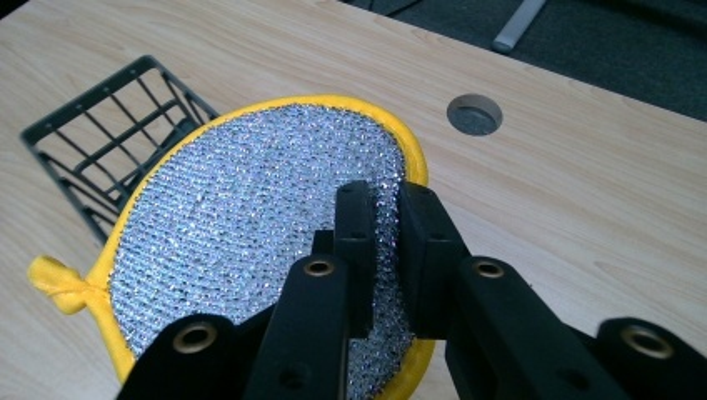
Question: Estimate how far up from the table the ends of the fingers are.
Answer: The drop is 0.161 meters.

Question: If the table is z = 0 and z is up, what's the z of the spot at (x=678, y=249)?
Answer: Its height is 0.000 meters.

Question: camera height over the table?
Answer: The camera is at 0.264 meters.

